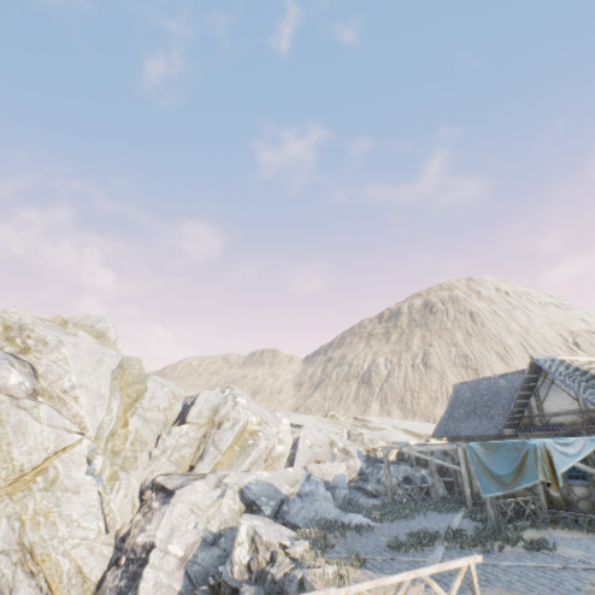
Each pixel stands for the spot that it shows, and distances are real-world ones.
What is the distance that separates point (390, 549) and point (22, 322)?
71.5 ft

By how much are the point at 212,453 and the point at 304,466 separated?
5.84 m

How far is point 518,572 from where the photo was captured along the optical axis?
10.1 m

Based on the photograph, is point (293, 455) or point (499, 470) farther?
point (293, 455)

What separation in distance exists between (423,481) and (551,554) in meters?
11.8

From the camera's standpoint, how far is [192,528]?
54.8 feet

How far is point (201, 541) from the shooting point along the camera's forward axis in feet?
53.6

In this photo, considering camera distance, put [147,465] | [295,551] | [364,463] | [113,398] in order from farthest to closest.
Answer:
[364,463] > [113,398] > [147,465] > [295,551]

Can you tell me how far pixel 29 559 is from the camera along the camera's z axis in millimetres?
14313

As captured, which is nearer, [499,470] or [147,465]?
[499,470]

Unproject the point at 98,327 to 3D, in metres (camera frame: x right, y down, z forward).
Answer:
(-13.33, 2.01, 25.80)

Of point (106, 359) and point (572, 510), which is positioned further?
point (106, 359)

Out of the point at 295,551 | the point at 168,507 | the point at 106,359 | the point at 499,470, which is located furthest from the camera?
the point at 106,359

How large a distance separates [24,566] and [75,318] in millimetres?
14986

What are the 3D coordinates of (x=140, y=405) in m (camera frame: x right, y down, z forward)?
(-9.50, 6.54, 23.30)

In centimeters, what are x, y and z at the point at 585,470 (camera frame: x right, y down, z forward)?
(1006, 605, 1341)

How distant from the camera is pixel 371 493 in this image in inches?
873

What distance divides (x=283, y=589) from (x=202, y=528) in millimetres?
6760

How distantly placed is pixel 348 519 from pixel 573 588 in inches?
371

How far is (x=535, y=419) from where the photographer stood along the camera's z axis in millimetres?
16945

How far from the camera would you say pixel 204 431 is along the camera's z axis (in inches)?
898

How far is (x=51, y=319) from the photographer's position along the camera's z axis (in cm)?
2476

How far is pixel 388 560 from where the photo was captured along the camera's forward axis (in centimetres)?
1171
